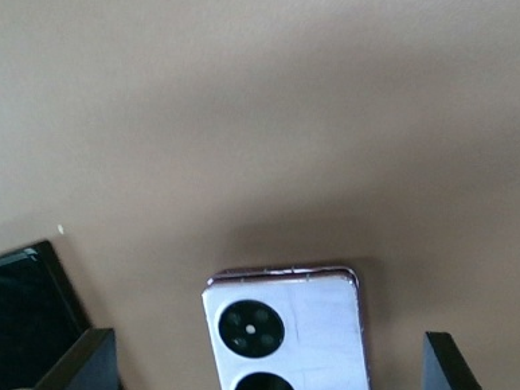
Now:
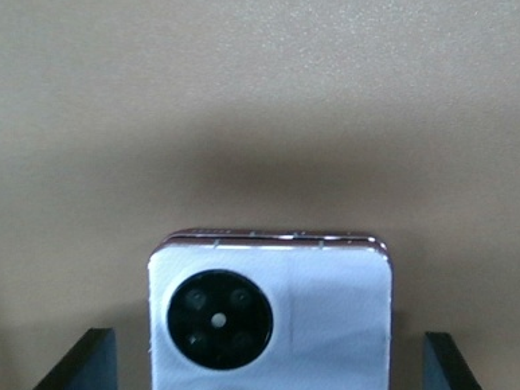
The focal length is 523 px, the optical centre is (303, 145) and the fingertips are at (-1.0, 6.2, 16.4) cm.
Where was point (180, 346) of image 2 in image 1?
[229, 346]
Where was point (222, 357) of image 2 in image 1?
[256, 350]
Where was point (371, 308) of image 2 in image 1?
[345, 314]
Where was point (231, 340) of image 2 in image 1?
[260, 340]
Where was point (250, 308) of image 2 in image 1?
[268, 320]
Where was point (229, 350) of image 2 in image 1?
[259, 346]
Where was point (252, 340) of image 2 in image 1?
[273, 339]
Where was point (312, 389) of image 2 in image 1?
[315, 365]
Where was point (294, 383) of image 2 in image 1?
[304, 362]
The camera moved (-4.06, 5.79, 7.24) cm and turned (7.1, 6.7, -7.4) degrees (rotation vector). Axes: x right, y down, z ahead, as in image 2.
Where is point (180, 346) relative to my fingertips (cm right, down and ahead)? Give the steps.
Same point in image 1: (229, 346)
Lens distortion: small
Corrected for the turn = (229, 346) rotated by (-7.1, -6.7, 7.4) degrees = (127, 415)
Disparity in y = 415 - 346 = 69 px
Pixels from centre = 415 - 145 = 270 px
Depth = (focal length × move down - pixels from centre × move ahead) / disparity = (523 × 5.79 - 270 × 7.24) / 69 = (3028.17 - 1954.8) / 69 = 1073.37 / 69 = 15.6 cm
Right of the camera = (x - centre x) × depth / focal length = (180 - 303) × 15.6 / 523 = -3.7 cm
Down from the camera = (y - centre y) × depth / focal length = (346 - 145) × 15.6 / 523 = 6.0 cm
Offset = (right, down, depth) - fingertips = (-3.7, 6.0, 15.6) - (-1.0, 6.2, 16.4) = (-2.7, -0.2, -0.8) cm
Between the fingers? maybe
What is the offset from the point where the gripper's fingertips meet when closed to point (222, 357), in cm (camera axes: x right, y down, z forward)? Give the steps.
Same point in image 1: (256, 350)
Lens distortion: small
Corrected for the turn = (256, 350) rotated by (-7.1, -6.7, 7.4) degrees = (156, 422)
Disparity in x = 156 - 222 = -66 px
Pixels from centre = 156 - 303 = -147 px
Depth = (focal length × move right - pixels from centre × move ahead) / disparity = (523 × (-4.06) - (-147) × 7.24) / (-66) = (-2123.38 - (-1064.28)) / (-66) = -1059.1 / (-66) = 16.0 cm
Right of the camera = (x - centre x) × depth / focal length = (222 - 303) × 16.0 / 523 = -2.5 cm
Down from the camera = (y - centre y) × depth / focal length = (357 - 145) × 16.0 / 523 = 6.5 cm
Offset = (right, down, depth) - fingertips = (-2.5, 6.5, 16.0) - (-1.0, 6.2, 16.4) = (-1.5, 0.3, -0.4) cm
Between the fingers? yes
